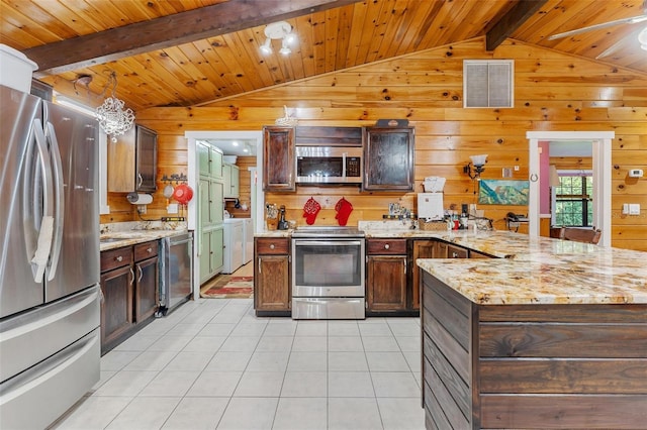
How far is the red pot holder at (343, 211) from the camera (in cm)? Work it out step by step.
Endpoints: (348, 200), (338, 224)
Real size ≈ 31.6 cm
Size in pixels = √((348 − 338)² + (224 − 200)²) = 26 px
Focal length ≈ 340 px
Depth = focal length × real size / size in pixels = 340 × 31.6 / 26 = 413.2 cm
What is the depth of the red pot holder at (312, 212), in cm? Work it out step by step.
Endpoints: (316, 200), (306, 223)
Real size ≈ 30.7 cm
Size in pixels = √((316 − 306)² + (223 − 200)²) = 25 px
Depth = focal length × real size / size in pixels = 340 × 30.7 / 25 = 417.5 cm
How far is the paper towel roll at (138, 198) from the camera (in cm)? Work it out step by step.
Endpoints: (126, 197), (153, 199)
Real size ≈ 30.6 cm
Size in pixels = √((153 − 126)² + (199 − 197)²) = 27 px
Depth = focal length × real size / size in pixels = 340 × 30.6 / 27 = 385.3 cm
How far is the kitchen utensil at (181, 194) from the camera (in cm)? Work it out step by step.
Endpoints: (183, 183), (183, 204)
Real size ≈ 25.8 cm
Size in pixels = 204 − 183 = 21 px
Depth = focal length × real size / size in pixels = 340 × 25.8 / 21 = 417.7 cm
